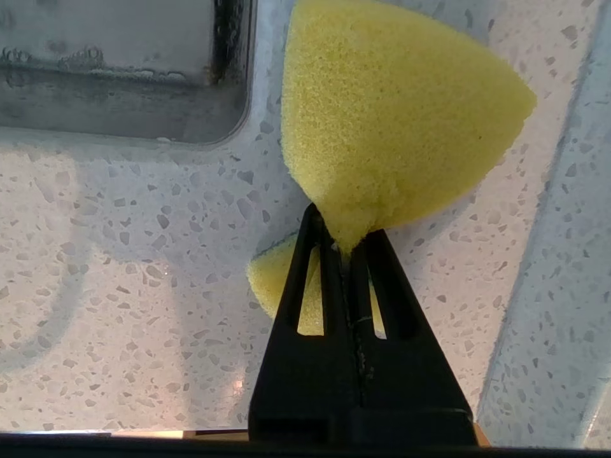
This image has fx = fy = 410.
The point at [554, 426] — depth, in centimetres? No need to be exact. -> It's 14 centimetres away.
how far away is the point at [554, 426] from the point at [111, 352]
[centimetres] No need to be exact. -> Roughly 16 centimetres.
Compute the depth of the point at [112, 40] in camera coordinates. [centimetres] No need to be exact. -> 13 centimetres.
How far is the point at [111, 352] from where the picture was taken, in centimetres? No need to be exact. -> I'd say 15 centimetres.
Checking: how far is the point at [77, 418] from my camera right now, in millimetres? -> The depth is 154 millimetres.
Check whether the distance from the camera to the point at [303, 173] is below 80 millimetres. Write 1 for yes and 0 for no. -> 0
